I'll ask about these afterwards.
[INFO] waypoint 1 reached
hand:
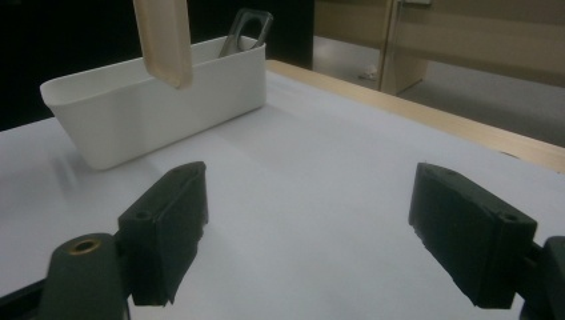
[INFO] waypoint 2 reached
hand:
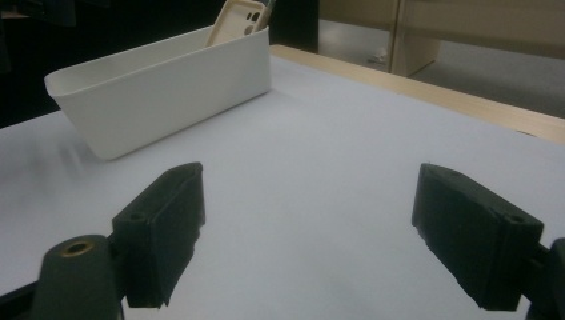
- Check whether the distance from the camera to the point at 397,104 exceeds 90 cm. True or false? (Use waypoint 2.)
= False.
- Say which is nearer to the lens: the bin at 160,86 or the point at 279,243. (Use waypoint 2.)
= point at 279,243
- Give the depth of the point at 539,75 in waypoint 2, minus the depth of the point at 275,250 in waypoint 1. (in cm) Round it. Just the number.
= 155
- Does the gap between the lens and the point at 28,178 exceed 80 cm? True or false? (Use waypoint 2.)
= False.
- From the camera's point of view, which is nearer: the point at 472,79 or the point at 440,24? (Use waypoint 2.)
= point at 440,24
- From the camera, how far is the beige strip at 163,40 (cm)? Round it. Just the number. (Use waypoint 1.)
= 25
